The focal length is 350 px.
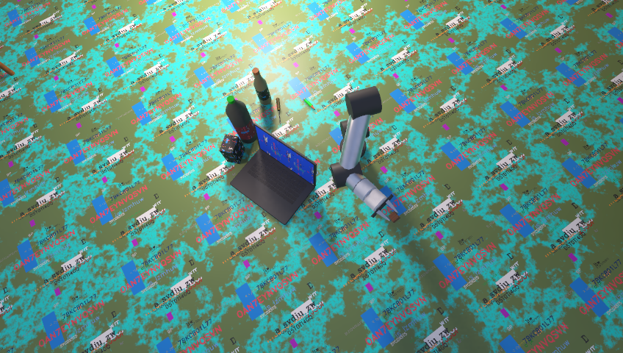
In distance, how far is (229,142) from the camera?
60.43 inches

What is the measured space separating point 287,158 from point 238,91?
0.52 metres

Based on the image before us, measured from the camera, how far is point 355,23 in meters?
1.88

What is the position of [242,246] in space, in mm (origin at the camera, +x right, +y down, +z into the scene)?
(-292, 299, 1488)

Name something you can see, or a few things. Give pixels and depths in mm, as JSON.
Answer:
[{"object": "box", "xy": [232, 148], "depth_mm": 1522}, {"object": "laptop", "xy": [276, 176], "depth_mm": 1579}, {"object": "bottle", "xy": [261, 87], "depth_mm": 1606}]

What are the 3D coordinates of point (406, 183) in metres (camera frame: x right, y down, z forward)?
(0.418, 0.031, 1.538)

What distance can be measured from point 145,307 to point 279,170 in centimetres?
79.1

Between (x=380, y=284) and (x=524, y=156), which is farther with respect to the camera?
(x=524, y=156)

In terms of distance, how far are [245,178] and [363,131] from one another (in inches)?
25.59

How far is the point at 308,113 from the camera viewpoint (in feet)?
5.58

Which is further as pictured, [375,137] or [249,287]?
[375,137]

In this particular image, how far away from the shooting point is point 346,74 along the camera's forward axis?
1768 mm

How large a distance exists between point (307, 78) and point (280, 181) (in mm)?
571

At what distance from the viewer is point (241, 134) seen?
62.16 inches

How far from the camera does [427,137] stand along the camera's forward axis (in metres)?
1.61

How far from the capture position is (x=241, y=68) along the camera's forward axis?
1.83 metres

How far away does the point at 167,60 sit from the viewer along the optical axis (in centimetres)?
188.2

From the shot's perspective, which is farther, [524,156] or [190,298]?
[524,156]
